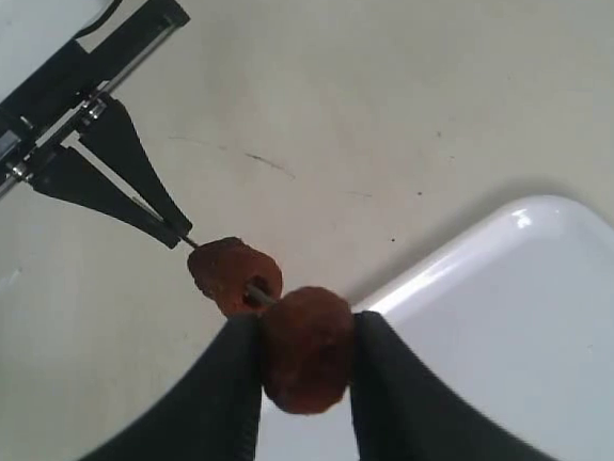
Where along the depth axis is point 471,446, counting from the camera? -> 0.069 metres
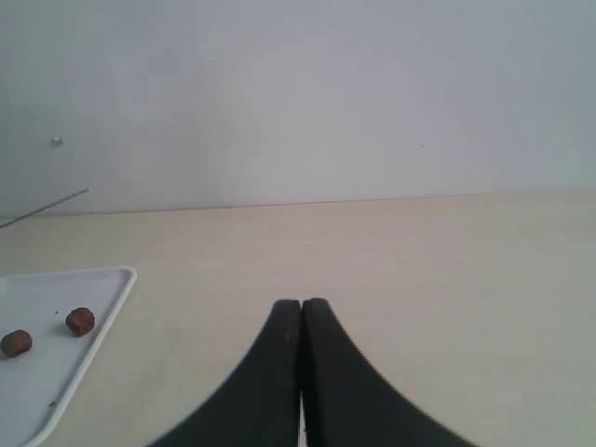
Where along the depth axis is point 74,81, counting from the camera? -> 0.652 metres
